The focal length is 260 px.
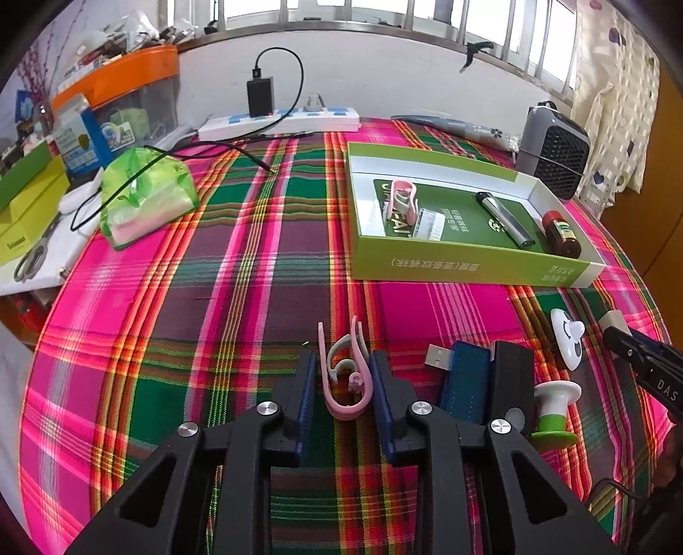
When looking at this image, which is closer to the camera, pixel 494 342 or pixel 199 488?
pixel 199 488

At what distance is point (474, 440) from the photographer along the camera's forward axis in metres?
0.064

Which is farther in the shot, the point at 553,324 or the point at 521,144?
the point at 521,144

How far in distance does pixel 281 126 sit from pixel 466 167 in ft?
0.875

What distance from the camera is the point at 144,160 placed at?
191 mm

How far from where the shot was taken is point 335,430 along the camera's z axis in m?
0.107

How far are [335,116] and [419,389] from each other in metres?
0.376

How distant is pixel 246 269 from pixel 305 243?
0.045 m

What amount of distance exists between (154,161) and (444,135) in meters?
0.455

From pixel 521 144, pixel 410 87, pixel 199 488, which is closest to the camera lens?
pixel 199 488

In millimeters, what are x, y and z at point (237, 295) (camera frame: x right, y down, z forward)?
(-62, 3, 151)

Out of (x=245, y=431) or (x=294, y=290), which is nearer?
(x=245, y=431)

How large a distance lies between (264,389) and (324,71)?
608 mm

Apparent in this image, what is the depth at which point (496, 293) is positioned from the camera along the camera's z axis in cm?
16.1

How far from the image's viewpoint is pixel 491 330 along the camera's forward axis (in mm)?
143

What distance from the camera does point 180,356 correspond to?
123 millimetres

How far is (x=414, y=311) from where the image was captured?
150mm

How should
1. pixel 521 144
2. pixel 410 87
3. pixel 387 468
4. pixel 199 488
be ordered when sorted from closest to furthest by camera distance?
pixel 199 488 → pixel 387 468 → pixel 521 144 → pixel 410 87

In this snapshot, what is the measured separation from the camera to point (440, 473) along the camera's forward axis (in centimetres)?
5.0

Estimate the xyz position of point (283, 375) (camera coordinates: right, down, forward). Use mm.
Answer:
(-27, 41, 122)

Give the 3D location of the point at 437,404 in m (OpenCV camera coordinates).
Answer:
(0.048, 0.056, 0.115)

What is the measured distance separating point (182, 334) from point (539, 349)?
8.80 inches

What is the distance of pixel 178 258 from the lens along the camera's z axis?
169 mm
